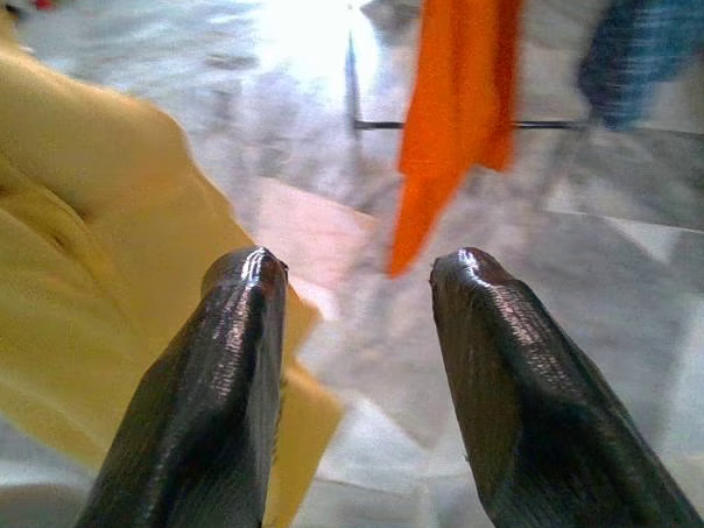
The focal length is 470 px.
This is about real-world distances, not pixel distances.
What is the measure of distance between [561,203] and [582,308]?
25.1 centimetres

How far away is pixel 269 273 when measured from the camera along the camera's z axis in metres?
0.086

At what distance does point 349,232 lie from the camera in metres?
1.040

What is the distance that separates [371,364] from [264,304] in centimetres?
81.3

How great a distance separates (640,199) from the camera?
0.990 metres

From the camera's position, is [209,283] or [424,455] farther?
[424,455]

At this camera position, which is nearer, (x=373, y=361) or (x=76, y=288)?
(x=76, y=288)

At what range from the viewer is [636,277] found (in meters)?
0.899

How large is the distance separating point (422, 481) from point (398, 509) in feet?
0.184

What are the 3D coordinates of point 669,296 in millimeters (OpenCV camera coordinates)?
(598, 61, 875)

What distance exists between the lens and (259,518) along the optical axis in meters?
0.071

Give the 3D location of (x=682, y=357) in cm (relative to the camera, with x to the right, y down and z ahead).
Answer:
(58.6, 16.5, 82.6)

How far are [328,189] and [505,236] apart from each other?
423 millimetres

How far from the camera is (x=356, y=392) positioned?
0.842 meters

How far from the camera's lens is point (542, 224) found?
3.229ft

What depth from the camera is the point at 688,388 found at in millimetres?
804

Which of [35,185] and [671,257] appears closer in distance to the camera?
[35,185]
